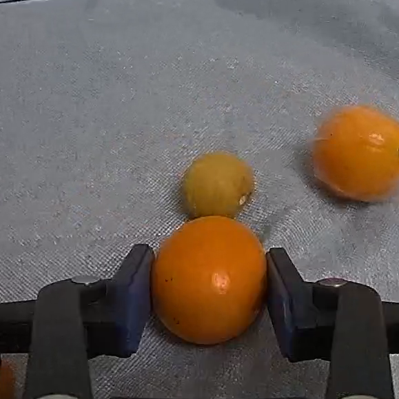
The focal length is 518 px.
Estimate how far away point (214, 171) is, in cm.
18.3
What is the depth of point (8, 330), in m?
0.086
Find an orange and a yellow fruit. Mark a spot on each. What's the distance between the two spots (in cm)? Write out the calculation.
Orange: pixel (209, 280), depth ≈ 12.0 cm
Yellow fruit: pixel (218, 186), depth ≈ 18.1 cm
Difference in the image plane ≈ 1.7 cm
Depth difference = 18.1 - 12.0 = 6.1 cm
Distance = √(difference in the image plane² + depth difference²) = √(1.7² + 6.1²) = 6.3 cm
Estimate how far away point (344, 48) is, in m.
0.259
